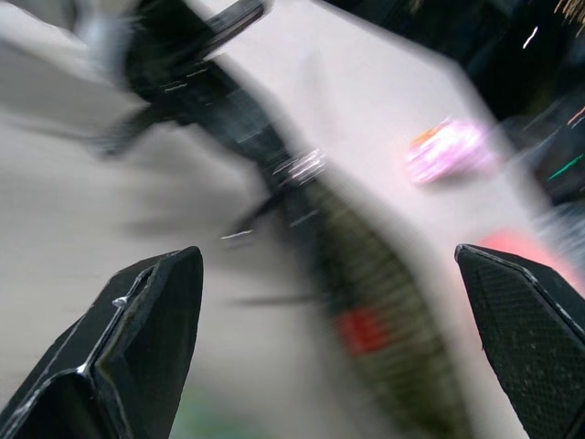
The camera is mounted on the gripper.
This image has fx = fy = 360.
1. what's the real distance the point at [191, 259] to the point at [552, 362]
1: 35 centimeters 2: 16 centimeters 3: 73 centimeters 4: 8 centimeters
4
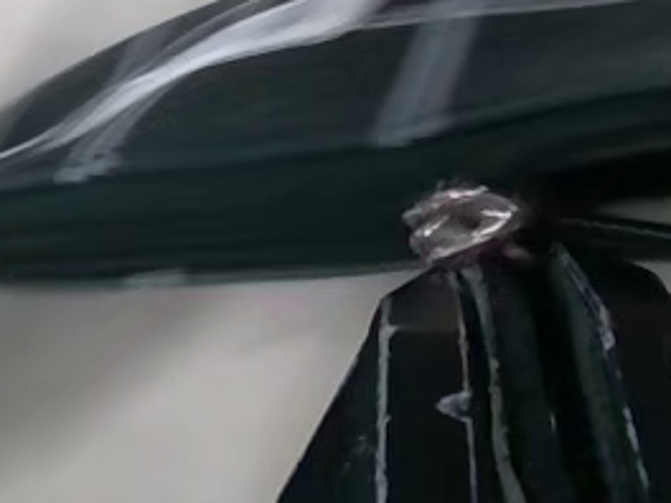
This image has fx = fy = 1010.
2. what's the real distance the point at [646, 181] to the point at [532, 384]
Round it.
3 centimeters
